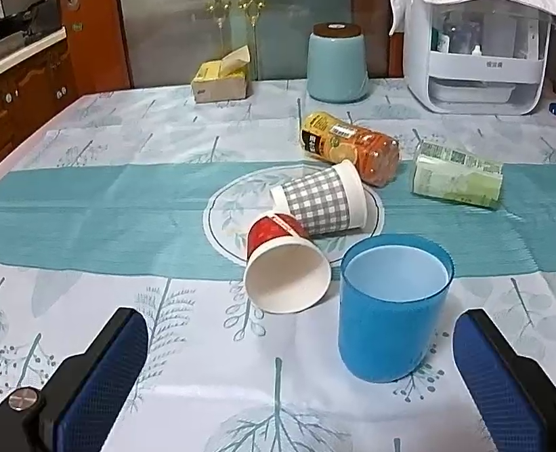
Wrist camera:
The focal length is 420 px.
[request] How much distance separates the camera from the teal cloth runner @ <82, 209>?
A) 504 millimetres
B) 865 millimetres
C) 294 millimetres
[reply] A
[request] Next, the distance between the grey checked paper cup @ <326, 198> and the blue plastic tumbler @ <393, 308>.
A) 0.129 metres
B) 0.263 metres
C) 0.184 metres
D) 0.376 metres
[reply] C
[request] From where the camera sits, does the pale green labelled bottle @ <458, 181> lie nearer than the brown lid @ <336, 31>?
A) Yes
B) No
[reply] A
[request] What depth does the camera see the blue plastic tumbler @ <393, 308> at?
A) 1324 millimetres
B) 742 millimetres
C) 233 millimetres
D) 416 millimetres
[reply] C
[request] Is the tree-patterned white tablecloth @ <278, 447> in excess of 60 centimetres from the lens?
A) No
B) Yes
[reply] A
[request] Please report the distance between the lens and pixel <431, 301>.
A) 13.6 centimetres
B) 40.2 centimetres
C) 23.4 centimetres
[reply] C
